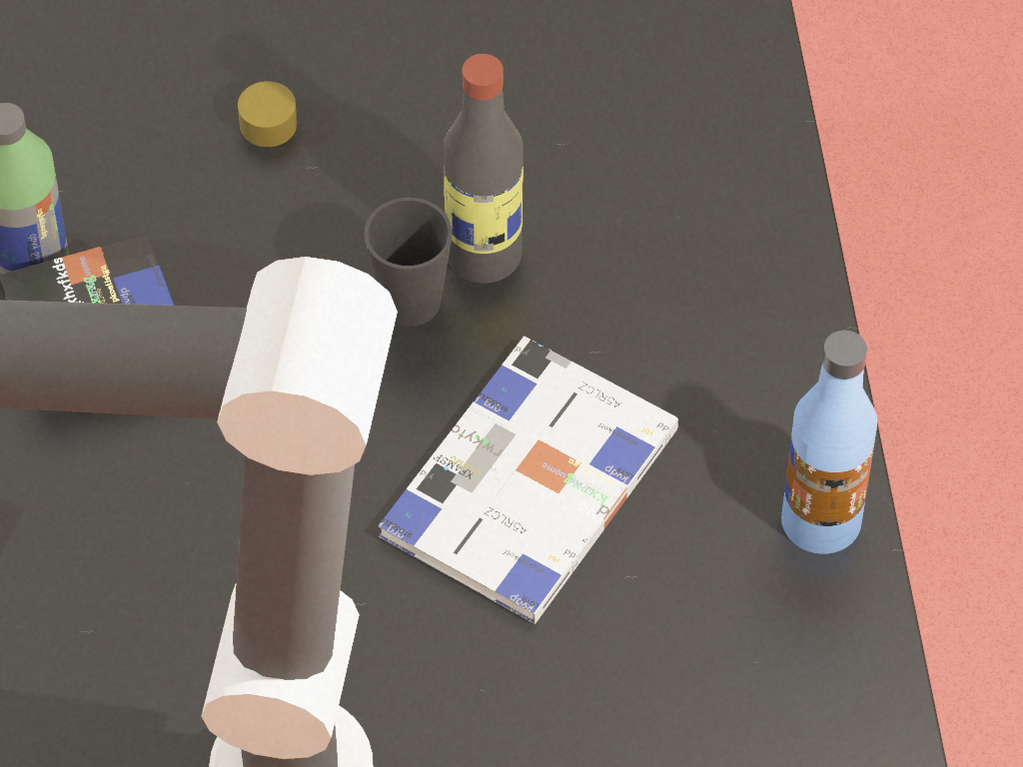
From where this photo was taken, how far away is the cup at (410, 256)? Measure in m.

2.88 m

Guess how far the book at (528, 478) is from the lens. Measure in m.

2.78 m

Judge whether the bottle at (484, 178) lies more than 1 m away from the camera.

Yes

From this vantage point, how far off is the cylinder at (267, 114)? Measure in m.

2.96 m

Does the spot at (806, 505) sit beyond the 1 m mark from the camera?

Yes

